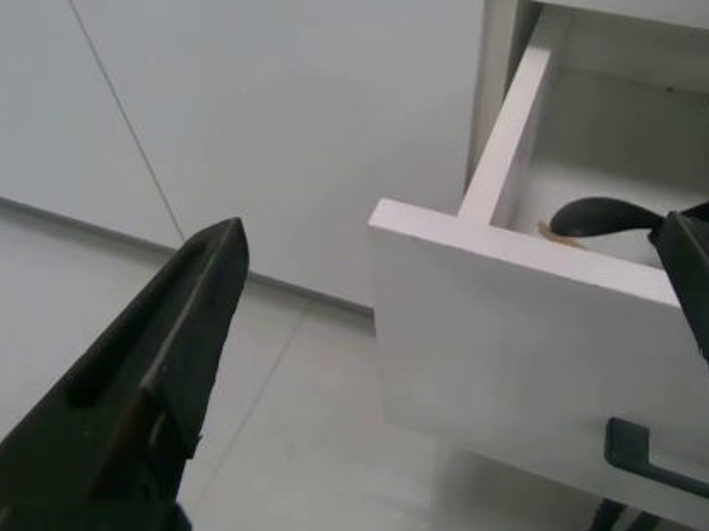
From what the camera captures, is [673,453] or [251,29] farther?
[251,29]

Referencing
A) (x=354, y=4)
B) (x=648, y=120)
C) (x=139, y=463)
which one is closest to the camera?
(x=139, y=463)

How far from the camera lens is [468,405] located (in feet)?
1.094

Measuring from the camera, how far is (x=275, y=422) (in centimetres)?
73.3

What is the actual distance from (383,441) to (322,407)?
0.306 ft

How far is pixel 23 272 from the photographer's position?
0.931m

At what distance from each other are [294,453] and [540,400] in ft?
1.548

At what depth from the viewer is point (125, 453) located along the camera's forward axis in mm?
76

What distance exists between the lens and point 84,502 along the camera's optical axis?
0.219 feet

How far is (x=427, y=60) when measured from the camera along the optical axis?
1.407 feet

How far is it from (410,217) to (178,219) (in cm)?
56.9

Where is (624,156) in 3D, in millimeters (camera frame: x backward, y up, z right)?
(-511, 106, 261)

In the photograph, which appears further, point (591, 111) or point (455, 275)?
point (591, 111)

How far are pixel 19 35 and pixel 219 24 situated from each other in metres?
0.254

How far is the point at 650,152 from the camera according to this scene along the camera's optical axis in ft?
1.680

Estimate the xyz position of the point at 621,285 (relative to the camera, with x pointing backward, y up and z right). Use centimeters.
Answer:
(-21.6, -0.8, 10.8)

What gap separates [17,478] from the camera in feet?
0.230

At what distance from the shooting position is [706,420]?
255mm

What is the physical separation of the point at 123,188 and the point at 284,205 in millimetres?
241

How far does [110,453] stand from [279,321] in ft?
2.472

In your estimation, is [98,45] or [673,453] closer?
[673,453]

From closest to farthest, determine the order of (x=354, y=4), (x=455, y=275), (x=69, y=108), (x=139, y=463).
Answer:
1. (x=139, y=463)
2. (x=455, y=275)
3. (x=354, y=4)
4. (x=69, y=108)

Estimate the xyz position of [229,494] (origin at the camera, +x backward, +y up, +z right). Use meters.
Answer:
(-0.686, -0.274, -0.148)
